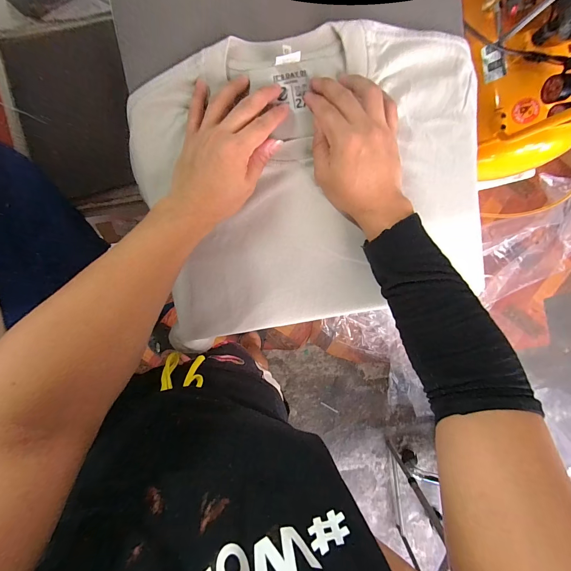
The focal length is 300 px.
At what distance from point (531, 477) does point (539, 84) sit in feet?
2.731

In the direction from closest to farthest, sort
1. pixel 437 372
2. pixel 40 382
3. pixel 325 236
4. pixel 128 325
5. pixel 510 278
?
1. pixel 40 382
2. pixel 128 325
3. pixel 437 372
4. pixel 325 236
5. pixel 510 278

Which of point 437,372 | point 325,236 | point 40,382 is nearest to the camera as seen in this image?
point 40,382

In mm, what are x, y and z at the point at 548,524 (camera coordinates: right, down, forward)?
(162, 147, 183)

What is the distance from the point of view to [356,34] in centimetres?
31.5

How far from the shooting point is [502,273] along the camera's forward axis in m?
1.327

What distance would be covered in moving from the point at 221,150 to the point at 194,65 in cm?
11.8

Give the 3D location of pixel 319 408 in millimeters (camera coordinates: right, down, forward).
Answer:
(157, 571, 1372)

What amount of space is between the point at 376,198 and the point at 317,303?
0.479 feet

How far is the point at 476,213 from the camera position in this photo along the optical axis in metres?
0.357

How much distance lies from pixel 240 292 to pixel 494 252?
134.4 cm

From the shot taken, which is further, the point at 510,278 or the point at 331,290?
the point at 510,278

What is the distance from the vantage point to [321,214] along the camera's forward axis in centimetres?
35.6

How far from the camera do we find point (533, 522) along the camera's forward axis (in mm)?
185

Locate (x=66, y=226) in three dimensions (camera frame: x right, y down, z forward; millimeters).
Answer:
(-319, -86, 431)

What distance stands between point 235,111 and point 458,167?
10.18 inches

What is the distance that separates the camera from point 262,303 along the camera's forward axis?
1.228 feet

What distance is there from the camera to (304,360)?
1341 mm

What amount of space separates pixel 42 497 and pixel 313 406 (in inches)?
51.61

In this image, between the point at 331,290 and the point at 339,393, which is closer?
the point at 331,290

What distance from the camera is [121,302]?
0.754 ft

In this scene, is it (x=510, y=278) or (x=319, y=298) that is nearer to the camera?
(x=319, y=298)

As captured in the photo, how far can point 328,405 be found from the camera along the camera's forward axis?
4.510ft
